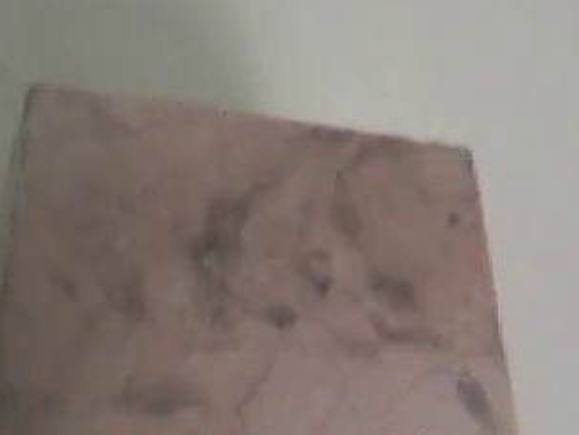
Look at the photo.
Check whether the distance from the camera to point 420,172 exceeds 20 cm. Write 1 for yes and 0 for no.
0
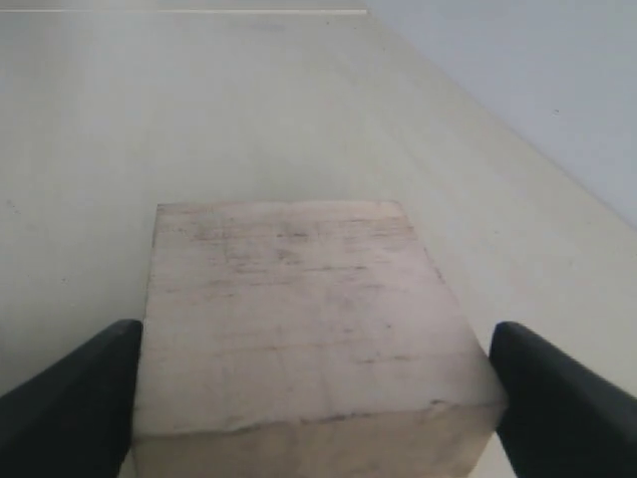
Check whether the distance from the camera to point 97,181 exceeds 10 cm. Write 1 for yes and 0 for no.
1
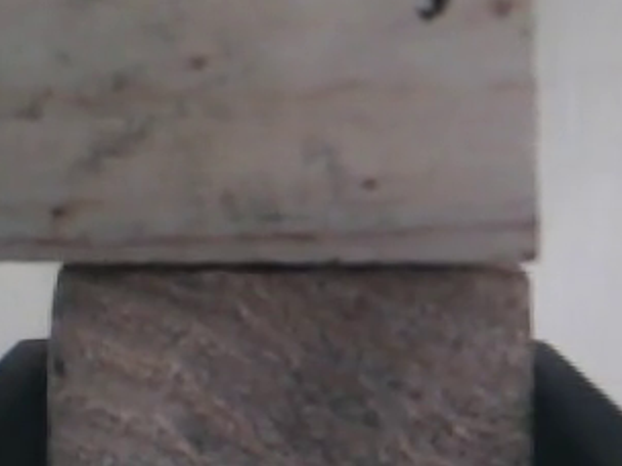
Check whether the distance from the camera to point 328,50 exceeds 19 cm. Write 1 for yes and 0 for no.
0
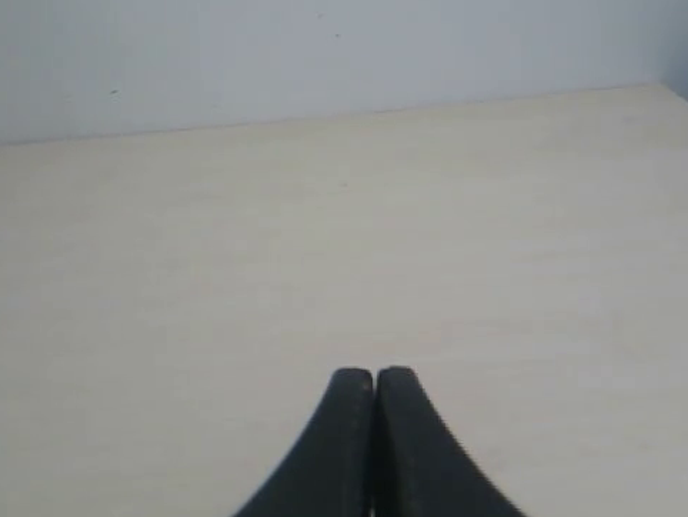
Check whether the distance from the camera to point 14,513 exceeds 23 cm. Write 1 for yes and 0 for no.
1
